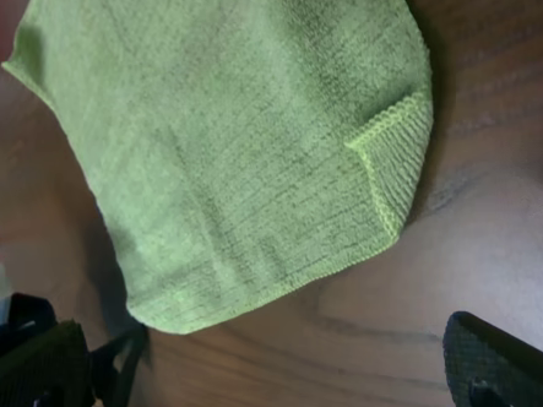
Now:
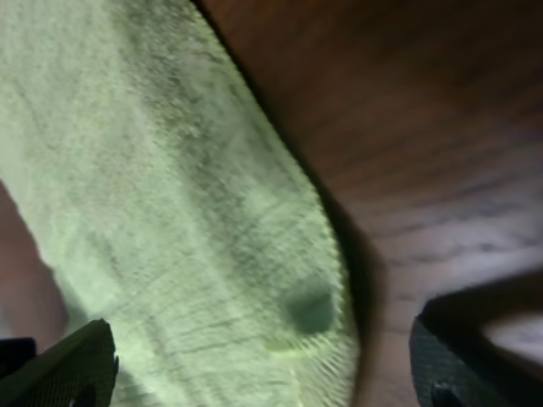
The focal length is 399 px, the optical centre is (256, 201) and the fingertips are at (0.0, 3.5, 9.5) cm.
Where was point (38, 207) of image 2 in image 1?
[94, 126]
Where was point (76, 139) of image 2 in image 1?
[159, 31]
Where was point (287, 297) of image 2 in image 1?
[364, 108]
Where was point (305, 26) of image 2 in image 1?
out of view
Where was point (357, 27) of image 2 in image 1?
out of view
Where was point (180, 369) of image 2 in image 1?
[233, 246]
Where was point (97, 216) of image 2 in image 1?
[168, 106]
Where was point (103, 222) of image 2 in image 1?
[174, 111]
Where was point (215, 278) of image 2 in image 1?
[294, 116]
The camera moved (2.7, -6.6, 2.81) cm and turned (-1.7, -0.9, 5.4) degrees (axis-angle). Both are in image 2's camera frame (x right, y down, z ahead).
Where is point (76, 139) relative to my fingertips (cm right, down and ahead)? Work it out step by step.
Same point in image 1: (159, 31)
Lens distortion: small
With the camera's turn undone = (159, 31) rotated by (1.7, 0.9, -5.4) degrees = (148, 27)
Shift in y = 27 − 139 = -112 px
Pixels from centre = 27 − 201 = -174 px
Depth = (focal length × move down − pixels from centre × move ahead) ÷ shift = (399 × (-6.6) − (-174) × 2.81) ÷ (-112) = (-2633.4 − (-488.94)) ÷ (-112) = -2144.46 ÷ (-112) = 19.1 cm
Right of the camera = (x − centre x) × depth ÷ focal length = (76 − 256) × 19.1 ÷ 399 = -8.6 cm
Down from the camera = (y − centre y) × depth ÷ focal length = (139 − 201) × 19.1 ÷ 399 = -3.0 cm
From the fingertips = (right, down, depth) − fingertips = (-8.6, -3.0, 19.1) − (0.0, 3.5, 9.5) = (-8.6, -6.5, 9.6) cm
Is that point where the fingertips would close? no
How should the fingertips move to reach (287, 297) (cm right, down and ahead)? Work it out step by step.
Same point in image 1: (364, 108)
Lens distortion: small
With the camera's turn undone = (364, 108) rotated by (1.7, 0.9, -5.4) degrees = (362, 85)
Shift in y = 85 − 297 = -212 px
Pixels from centre = 85 − 201 = -116 px
Depth = (focal length × move down − pixels from centre × move ahead) ÷ shift = (399 × (-6.6) − (-116) × 2.81) ÷ (-212) = (-2633.4 − (-325.96)) ÷ (-212) = -2307.44 ÷ (-212) = 10.9 cm
Right of the camera = (x − centre x) × depth ÷ focal length = (287 − 256) × 10.9 ÷ 399 = 0.8 cm
Down from the camera = (y − centre y) × depth ÷ focal length = (297 − 201) × 10.9 ÷ 399 = 2.6 cm
From the fingertips = (right, down, depth) − fingertips = (0.8, 2.6, 10.9) − (0.0, 3.5, 9.5) = (0.8, -0.9, 1.4) cm
Is that point where the fingertips would close? no
